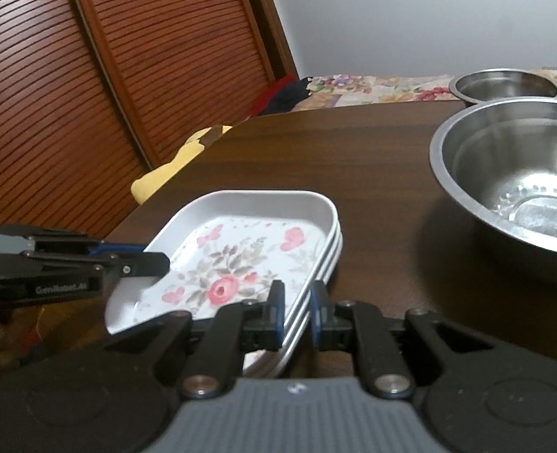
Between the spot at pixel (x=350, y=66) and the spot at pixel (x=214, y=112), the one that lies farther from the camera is the spot at pixel (x=350, y=66).
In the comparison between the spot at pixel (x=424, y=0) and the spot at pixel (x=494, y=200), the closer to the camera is the spot at pixel (x=494, y=200).
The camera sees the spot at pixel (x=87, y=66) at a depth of 0.7 m.
